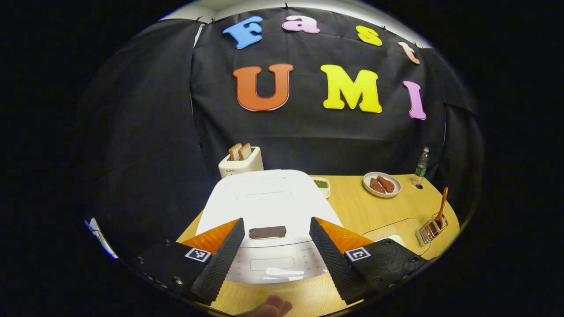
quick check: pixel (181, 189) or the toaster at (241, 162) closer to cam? The toaster at (241, 162), I think.
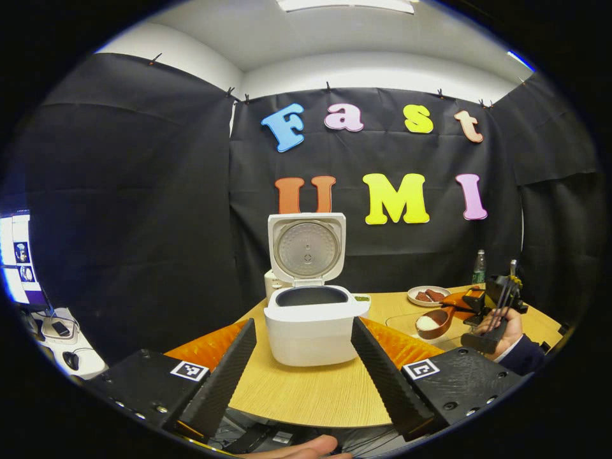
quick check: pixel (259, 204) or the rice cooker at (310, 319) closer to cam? The rice cooker at (310, 319), I think.
